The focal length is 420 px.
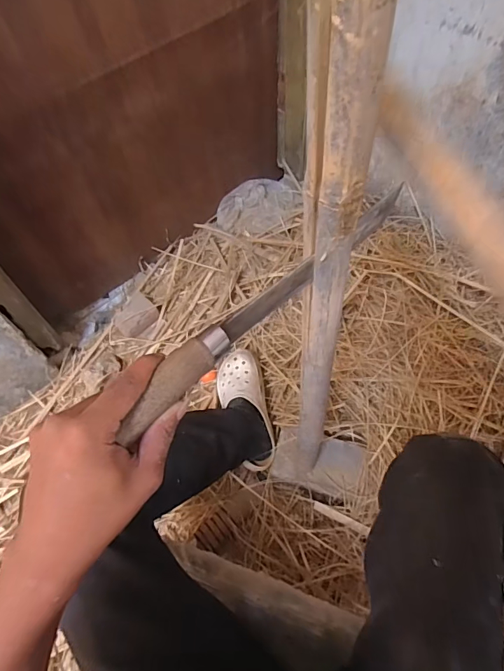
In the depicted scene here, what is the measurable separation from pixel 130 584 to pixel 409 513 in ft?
1.05

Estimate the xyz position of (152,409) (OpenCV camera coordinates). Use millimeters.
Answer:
(-69, 51, 291)

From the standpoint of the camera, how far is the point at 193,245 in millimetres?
1183

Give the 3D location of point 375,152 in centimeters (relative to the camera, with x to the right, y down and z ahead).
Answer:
(30.2, -44.5, 102.6)

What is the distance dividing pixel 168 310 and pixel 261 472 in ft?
1.58

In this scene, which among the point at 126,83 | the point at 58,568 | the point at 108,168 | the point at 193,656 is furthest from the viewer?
the point at 108,168

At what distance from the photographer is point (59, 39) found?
68.8 cm

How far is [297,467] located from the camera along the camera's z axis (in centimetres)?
81.5

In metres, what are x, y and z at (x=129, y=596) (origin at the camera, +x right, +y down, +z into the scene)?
(-0.137, 0.292, 0.471)

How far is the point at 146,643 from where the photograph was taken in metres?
0.45

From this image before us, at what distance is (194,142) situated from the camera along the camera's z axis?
102.8cm

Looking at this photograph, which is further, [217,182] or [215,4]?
[217,182]

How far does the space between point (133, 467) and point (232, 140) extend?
39.45 inches

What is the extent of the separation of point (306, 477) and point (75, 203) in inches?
29.85

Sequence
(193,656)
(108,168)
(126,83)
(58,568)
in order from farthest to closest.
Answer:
(108,168), (126,83), (193,656), (58,568)

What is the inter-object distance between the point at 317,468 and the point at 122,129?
2.629 feet

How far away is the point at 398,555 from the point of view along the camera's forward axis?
1.291ft

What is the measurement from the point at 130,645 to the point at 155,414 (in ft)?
1.06

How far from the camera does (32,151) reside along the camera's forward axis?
2.571 feet

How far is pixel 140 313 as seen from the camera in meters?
1.04

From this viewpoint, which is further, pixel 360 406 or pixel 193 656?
pixel 360 406

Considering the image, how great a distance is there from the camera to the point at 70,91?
75.1cm
